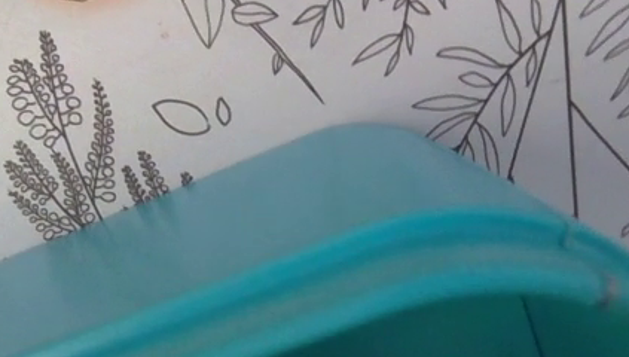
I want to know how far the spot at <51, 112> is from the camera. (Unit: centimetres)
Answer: 9.4
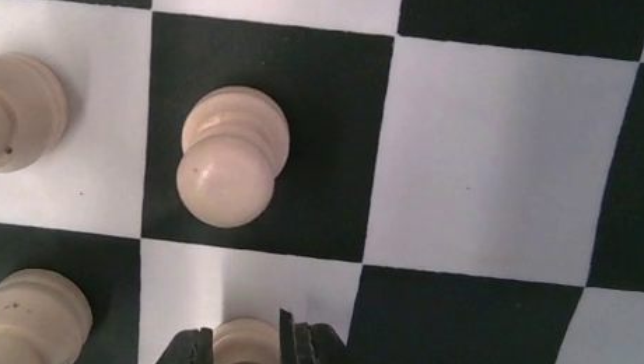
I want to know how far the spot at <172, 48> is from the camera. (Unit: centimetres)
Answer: 8.9
